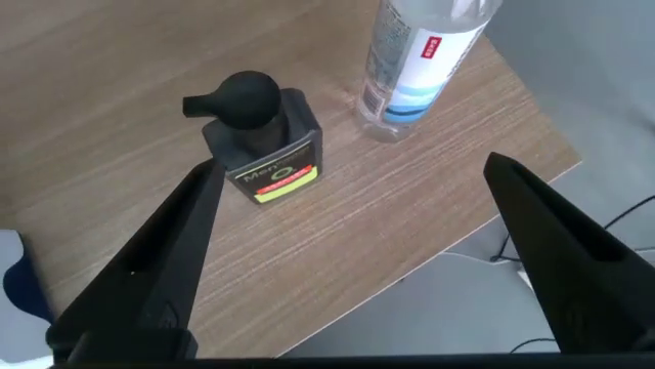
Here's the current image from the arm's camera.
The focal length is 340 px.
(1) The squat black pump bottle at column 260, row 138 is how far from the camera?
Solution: 16.1 cm
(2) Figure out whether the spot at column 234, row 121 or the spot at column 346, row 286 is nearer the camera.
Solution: The spot at column 234, row 121
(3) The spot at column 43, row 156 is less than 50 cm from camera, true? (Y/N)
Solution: Y
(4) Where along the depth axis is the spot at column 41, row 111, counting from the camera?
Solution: 29.3 cm
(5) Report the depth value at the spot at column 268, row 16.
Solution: 32.2 cm
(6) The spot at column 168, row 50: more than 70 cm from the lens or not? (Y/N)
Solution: N
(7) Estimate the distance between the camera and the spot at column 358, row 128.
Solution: 29.1 cm
